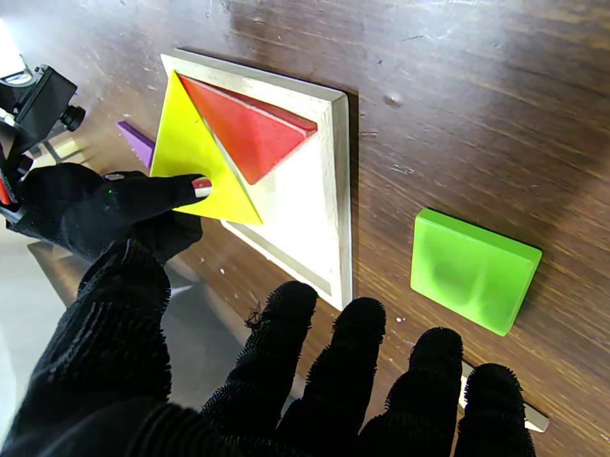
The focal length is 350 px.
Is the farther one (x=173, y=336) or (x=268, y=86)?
(x=173, y=336)

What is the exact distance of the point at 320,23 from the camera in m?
0.15

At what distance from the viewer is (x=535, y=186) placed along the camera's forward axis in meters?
0.12

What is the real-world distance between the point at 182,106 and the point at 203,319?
0.46m

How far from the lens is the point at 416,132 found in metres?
0.14

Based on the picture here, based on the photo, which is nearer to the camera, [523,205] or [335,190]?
[523,205]

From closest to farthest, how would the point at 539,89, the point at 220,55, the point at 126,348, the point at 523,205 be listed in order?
1. the point at 126,348
2. the point at 539,89
3. the point at 523,205
4. the point at 220,55

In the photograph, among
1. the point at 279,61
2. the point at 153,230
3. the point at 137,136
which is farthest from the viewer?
the point at 137,136

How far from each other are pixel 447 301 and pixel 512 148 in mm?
84

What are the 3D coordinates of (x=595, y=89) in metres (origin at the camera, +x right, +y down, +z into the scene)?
(0.077, -0.037, 0.094)

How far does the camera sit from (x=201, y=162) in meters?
0.26

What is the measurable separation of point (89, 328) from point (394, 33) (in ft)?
0.42

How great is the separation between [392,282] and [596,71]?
141 millimetres

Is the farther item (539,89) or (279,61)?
(279,61)

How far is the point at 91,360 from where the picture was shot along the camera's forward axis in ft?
0.20

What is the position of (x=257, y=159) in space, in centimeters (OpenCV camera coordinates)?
(-3.2, -4.5, 22.9)

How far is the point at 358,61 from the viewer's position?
0.14 metres

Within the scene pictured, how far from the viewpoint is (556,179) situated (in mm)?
113

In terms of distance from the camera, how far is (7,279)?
722 millimetres

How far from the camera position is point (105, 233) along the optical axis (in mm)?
230

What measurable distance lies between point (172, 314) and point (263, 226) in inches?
16.42

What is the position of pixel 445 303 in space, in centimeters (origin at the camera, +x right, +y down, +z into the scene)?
(7.1, 3.8, 17.5)

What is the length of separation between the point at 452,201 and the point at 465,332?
8.2 cm
